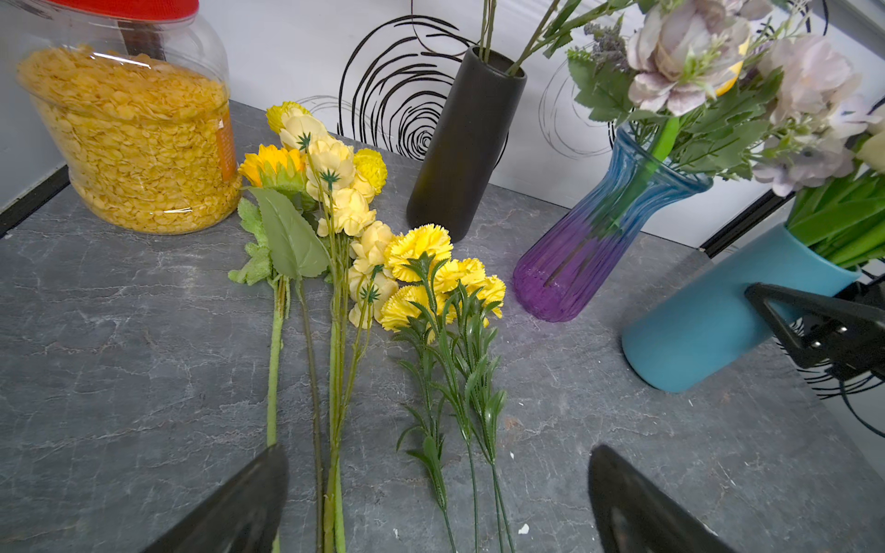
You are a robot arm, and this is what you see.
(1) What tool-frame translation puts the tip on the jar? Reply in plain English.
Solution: 23.6 centimeters to the left, 11.3 centimeters up and 20.8 centimeters forward from the fingertips.
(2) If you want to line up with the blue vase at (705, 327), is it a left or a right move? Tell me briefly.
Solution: Pretty sure it's right.
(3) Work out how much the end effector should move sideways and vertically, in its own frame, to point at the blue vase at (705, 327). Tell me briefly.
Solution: Go 30.3 centimeters to the right and 11.7 centimeters down.
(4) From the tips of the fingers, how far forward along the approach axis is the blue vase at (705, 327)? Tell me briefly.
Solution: Around 22.9 centimeters forward.
